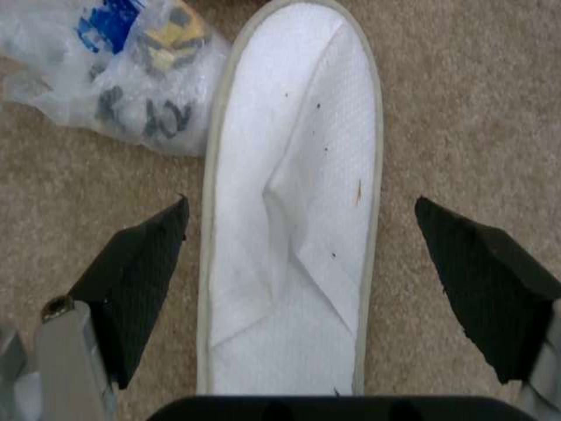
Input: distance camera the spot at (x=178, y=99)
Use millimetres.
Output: 167 millimetres
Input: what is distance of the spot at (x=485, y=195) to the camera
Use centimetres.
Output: 18.9 centimetres
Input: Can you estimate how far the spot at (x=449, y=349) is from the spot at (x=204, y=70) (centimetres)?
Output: 19.4 centimetres
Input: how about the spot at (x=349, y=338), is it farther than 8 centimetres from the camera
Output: yes
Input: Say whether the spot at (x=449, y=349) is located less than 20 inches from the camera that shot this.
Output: yes
